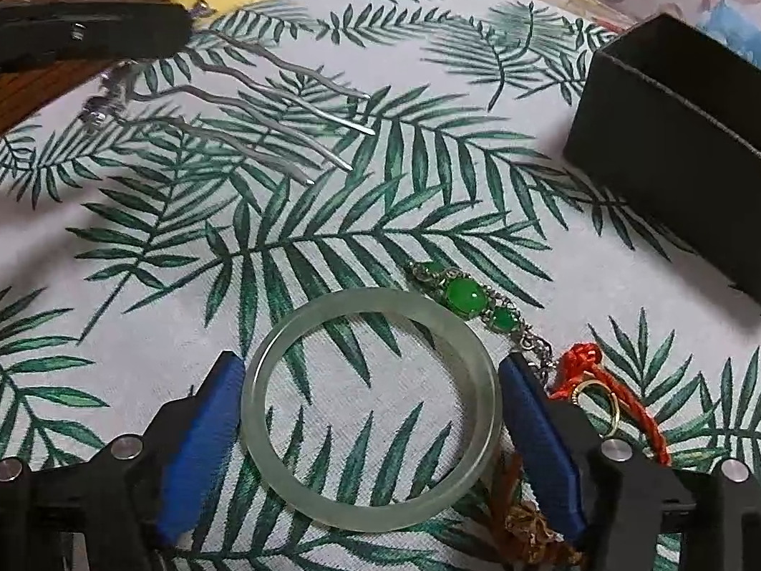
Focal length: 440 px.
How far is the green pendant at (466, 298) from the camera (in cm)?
15.0
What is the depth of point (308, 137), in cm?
19.4
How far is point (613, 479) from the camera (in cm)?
6.4
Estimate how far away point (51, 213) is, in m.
0.17
